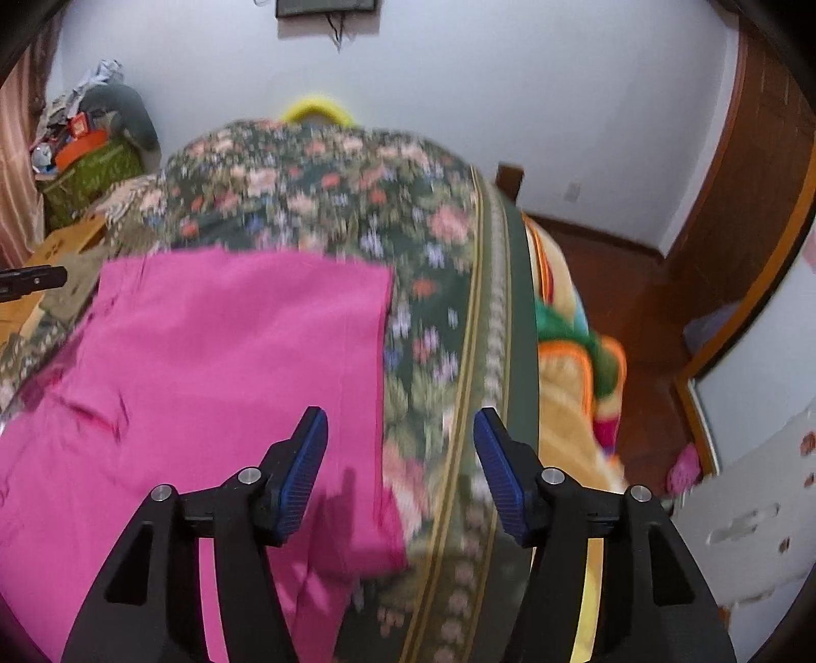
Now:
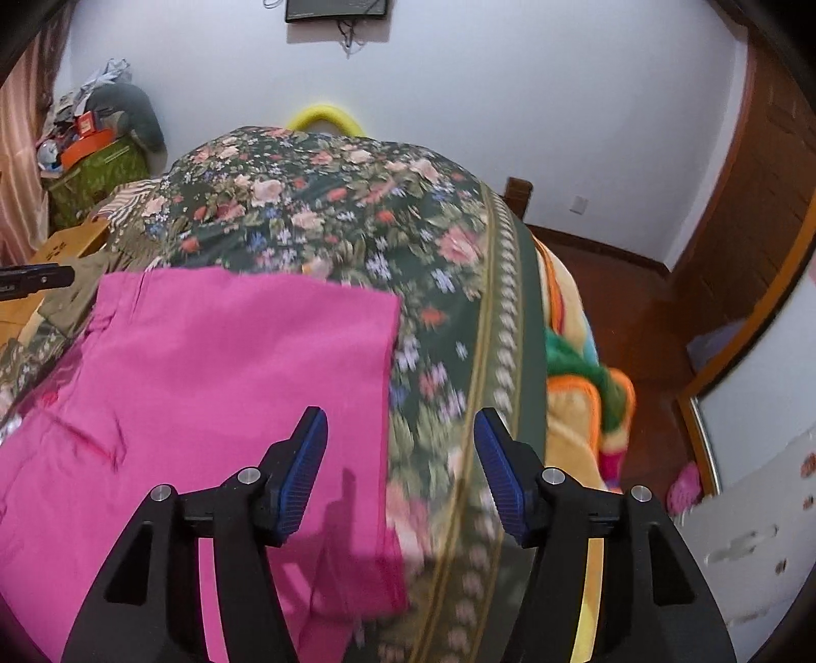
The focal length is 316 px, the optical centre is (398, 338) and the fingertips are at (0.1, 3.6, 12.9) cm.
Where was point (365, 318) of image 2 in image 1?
[359, 287]
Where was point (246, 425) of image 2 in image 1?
[245, 391]
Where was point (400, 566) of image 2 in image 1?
[398, 526]
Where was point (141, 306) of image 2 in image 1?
[142, 289]
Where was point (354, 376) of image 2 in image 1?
[350, 342]
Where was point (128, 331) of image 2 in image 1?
[130, 313]
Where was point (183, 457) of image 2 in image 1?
[185, 425]
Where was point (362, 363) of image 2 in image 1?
[357, 330]
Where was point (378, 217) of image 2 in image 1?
[370, 199]
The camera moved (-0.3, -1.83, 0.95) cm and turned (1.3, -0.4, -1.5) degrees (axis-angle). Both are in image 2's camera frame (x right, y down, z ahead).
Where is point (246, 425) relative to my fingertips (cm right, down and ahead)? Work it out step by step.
In image 1: (245, 391)
Lens distortion: too large to triangulate
Estimated depth ≈ 17.5 cm
Right of the camera ≈ -9.4 cm
Down from the camera ≈ 5.4 cm
Offset = (right, down, depth) − fingertips = (-9.4, 5.4, 17.5) − (0.1, 3.6, 12.9) = (-9.5, 1.8, 4.6) cm
Is that point where the fingertips would close? no
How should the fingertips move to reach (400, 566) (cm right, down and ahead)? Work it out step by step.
In image 1: (398, 526)
Lens distortion: too large to triangulate
Estimated depth ≈ 14.3 cm
Right of the camera ≈ 0.1 cm
Down from the camera ≈ 12.7 cm
Offset = (right, down, depth) − fingertips = (0.1, 12.7, 14.3) − (0.1, 3.6, 12.9) = (0.0, 9.1, 1.4) cm
Is that point where the fingertips would close? no
